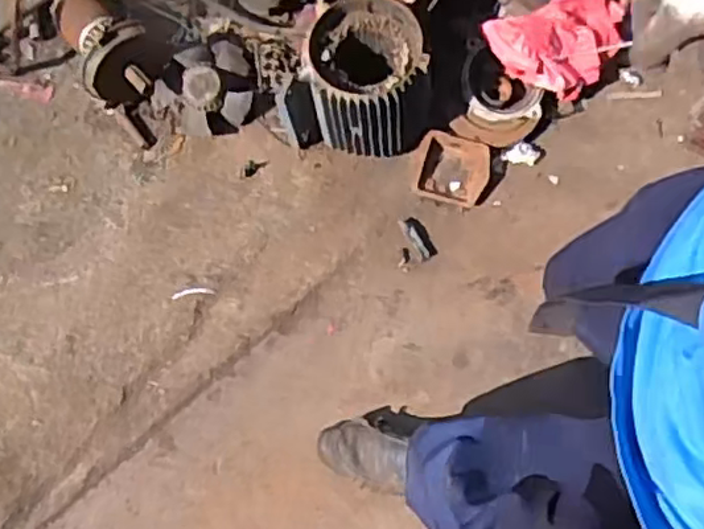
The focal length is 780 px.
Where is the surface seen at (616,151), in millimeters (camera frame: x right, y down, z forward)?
(482, -206, 1448)

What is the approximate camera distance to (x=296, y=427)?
129.5 centimetres

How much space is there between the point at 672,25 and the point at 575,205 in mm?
853

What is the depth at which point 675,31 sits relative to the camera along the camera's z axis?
595 mm

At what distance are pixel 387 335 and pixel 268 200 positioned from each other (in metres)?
0.325

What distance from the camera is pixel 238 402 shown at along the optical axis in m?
1.295

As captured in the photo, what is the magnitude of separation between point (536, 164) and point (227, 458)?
747 mm

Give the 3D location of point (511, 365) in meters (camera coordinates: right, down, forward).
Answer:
(0.268, 0.170, 1.325)

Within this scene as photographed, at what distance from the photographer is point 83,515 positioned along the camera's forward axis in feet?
4.019

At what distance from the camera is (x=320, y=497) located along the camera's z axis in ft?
4.144

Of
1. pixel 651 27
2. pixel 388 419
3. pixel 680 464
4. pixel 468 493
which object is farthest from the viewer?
pixel 388 419

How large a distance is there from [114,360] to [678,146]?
1086mm

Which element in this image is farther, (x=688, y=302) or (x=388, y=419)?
(x=388, y=419)

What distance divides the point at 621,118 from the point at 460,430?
27.70 inches

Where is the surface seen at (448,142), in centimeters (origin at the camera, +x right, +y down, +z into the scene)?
(17.3, -22.0, 141.1)

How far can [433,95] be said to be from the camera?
139.9 centimetres

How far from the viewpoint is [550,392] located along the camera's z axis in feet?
4.294

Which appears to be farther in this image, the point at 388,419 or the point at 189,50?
the point at 189,50

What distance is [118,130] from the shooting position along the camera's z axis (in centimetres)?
146.9

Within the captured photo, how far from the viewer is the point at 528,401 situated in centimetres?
130.7

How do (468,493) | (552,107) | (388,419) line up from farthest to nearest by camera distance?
(552,107)
(388,419)
(468,493)

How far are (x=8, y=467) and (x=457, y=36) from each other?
105.9 cm

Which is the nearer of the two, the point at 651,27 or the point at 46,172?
the point at 651,27
